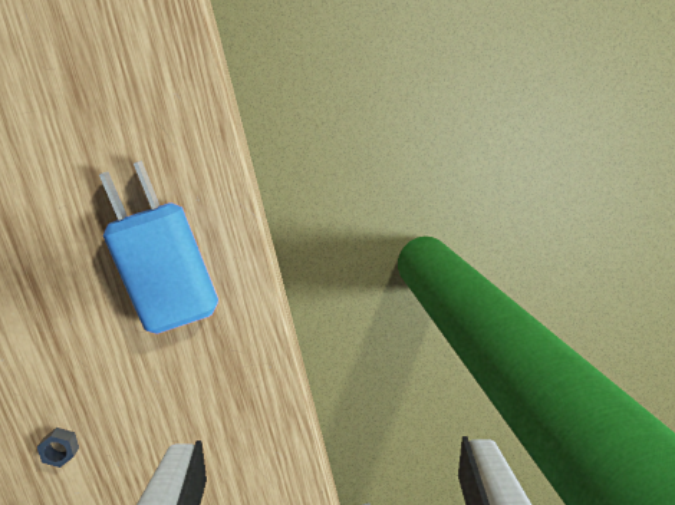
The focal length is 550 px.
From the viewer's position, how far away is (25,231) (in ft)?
0.684

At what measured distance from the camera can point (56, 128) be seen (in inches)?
7.89

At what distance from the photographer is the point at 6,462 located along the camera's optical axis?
231mm

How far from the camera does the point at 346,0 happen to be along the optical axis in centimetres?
80.2

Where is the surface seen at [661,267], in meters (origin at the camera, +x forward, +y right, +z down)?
(0.962, 0.562, 0.026)

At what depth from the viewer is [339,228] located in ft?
2.909

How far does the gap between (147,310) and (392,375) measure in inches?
31.40

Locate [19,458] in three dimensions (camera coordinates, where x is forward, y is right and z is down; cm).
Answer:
(23.1, -13.2, 8.5)

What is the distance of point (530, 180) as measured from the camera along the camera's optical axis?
89.8cm

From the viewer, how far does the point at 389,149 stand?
0.863m

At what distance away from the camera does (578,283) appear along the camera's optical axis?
3.127 ft
